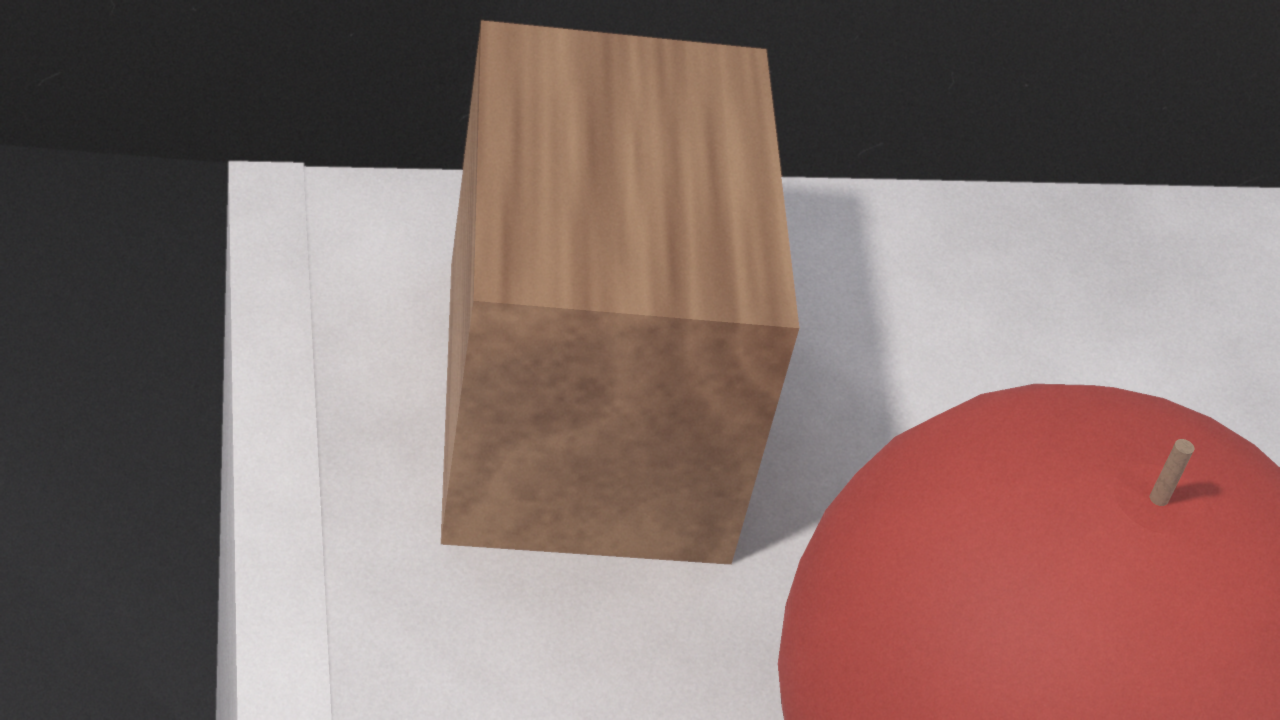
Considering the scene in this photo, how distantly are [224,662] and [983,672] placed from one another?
0.21m

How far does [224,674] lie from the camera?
435 millimetres

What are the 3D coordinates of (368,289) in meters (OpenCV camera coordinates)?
(-0.049, -0.013, 0.397)

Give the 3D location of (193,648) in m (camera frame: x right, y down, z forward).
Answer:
(-0.124, 0.080, 0.605)

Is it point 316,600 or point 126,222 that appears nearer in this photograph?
point 316,600

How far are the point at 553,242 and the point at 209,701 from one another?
304mm

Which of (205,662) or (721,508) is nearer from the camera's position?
(721,508)

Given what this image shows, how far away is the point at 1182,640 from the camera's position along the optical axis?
272mm

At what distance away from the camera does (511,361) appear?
1.075 feet

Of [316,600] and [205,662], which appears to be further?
[205,662]

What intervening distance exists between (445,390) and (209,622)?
0.25m

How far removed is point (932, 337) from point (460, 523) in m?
0.11

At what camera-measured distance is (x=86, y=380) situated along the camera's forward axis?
66.7 cm

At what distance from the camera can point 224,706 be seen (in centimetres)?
43.3

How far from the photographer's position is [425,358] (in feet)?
1.27

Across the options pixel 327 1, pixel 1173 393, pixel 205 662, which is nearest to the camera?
pixel 1173 393

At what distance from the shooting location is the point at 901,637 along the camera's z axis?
11.05 inches

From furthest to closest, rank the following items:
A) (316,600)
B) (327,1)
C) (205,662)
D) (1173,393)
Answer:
(327,1)
(205,662)
(1173,393)
(316,600)

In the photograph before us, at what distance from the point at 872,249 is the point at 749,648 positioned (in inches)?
4.06

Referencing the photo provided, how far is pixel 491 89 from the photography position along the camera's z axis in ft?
1.16

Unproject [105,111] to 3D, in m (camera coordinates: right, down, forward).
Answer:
(-0.178, -0.083, 0.726)

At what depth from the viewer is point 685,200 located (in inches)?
13.42
